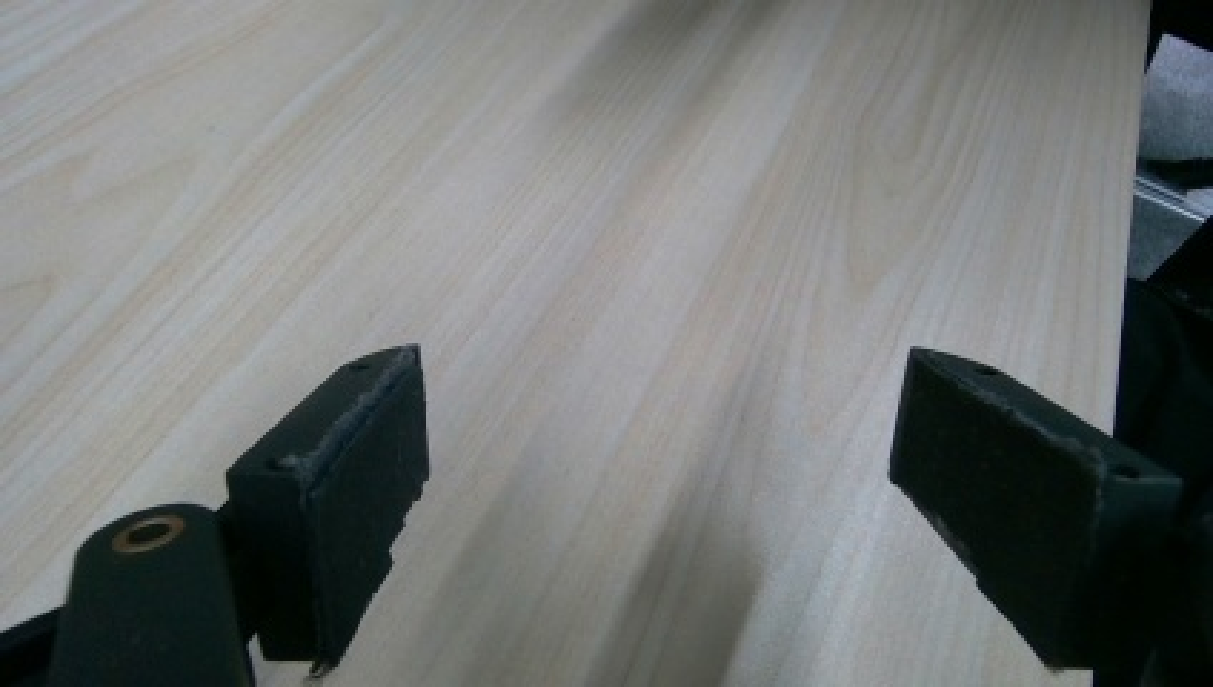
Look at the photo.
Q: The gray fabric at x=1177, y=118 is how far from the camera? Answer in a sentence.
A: It's 118.0 cm away.
